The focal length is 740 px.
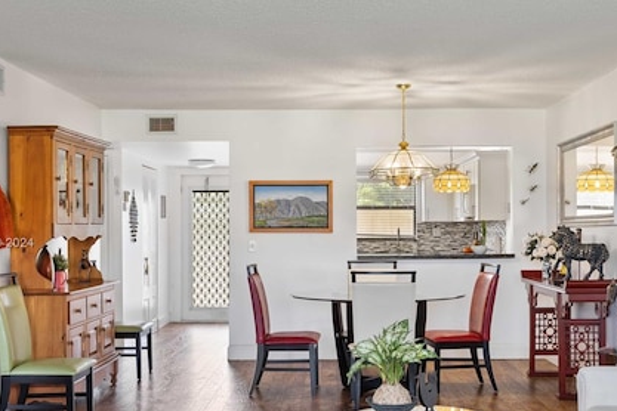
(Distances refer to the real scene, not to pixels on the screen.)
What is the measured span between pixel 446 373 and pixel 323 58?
122 inches

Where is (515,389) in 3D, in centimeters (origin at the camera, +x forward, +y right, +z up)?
(579, 165, -147)

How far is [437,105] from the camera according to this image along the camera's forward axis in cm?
710

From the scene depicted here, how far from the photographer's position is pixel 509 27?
4.46 m

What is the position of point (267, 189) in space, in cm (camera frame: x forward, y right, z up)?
(730, -41, 15)

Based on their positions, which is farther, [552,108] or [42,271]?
[552,108]

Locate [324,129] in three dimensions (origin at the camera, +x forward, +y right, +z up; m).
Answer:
(7.32, 0.16, 0.75)

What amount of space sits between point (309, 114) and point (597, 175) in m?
2.77

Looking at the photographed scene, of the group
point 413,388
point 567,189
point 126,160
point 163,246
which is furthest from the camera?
point 163,246

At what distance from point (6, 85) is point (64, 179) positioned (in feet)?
2.52

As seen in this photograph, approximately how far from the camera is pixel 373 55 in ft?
16.8

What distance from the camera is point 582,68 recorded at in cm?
553

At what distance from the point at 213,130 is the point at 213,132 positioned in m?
0.01

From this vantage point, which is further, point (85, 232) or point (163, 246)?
point (163, 246)

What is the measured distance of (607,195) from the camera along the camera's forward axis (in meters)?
5.70

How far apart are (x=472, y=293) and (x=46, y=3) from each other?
4402mm

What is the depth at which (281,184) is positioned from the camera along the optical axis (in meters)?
7.30

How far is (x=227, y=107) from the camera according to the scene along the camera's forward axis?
713 cm

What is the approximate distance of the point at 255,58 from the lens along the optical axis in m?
5.21

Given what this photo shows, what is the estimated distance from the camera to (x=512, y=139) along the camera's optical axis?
7.30m

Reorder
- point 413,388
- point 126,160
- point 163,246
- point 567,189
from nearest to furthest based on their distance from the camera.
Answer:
point 413,388
point 567,189
point 126,160
point 163,246

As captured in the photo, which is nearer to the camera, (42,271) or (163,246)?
(42,271)

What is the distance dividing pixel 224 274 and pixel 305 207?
347cm
